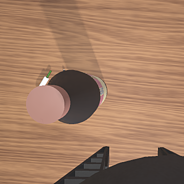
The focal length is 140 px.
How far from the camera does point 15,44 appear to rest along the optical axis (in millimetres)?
337

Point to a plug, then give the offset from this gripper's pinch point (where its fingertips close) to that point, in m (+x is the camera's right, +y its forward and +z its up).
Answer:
[45,79], offset (-0.129, 0.205, 0.078)

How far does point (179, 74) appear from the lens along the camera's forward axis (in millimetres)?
273

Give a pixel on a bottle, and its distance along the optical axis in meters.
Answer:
(57, 100), 0.114 meters

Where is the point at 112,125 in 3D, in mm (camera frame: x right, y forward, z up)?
(48, 307, -74)

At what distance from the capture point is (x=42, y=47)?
326 mm

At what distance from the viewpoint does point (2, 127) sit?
35.5 cm

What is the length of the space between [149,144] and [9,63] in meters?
0.355

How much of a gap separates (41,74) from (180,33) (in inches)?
12.12

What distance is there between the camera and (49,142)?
33.6 centimetres

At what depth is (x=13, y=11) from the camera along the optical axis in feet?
1.095

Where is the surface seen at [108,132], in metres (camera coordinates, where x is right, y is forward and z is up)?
(0.039, 0.309, -0.089)

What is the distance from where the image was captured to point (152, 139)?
0.958 feet

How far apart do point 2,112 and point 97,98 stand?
10.90 inches

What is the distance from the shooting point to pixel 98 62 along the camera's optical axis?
0.305 metres
